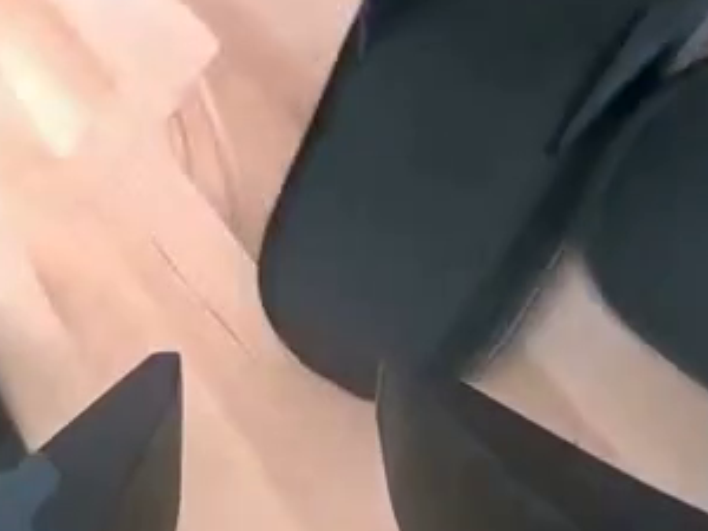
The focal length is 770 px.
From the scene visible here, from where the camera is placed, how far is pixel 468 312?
0.759ft

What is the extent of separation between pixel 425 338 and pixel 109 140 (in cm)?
16.6

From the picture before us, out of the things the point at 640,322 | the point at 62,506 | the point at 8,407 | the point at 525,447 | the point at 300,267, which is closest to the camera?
the point at 62,506

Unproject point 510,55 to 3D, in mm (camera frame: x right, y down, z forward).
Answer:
(44, -61, 231)

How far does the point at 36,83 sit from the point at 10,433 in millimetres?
165

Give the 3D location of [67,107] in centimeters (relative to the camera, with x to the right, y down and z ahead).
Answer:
(-13.0, -7.2, 33.0)

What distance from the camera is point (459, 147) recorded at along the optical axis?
9.32 inches

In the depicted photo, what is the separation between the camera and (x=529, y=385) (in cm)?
23.0

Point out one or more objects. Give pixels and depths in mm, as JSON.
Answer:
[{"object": "black slide", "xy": [697, 265], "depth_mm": 211}]

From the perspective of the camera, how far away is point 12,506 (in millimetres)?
59

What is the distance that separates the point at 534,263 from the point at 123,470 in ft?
0.584

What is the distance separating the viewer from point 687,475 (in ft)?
0.693

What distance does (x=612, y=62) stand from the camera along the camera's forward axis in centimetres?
22.0

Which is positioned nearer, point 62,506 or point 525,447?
point 62,506

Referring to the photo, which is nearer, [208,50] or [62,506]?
[62,506]

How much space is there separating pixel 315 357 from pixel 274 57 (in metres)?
0.109

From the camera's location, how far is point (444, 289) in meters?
0.234

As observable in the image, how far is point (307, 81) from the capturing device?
270 mm
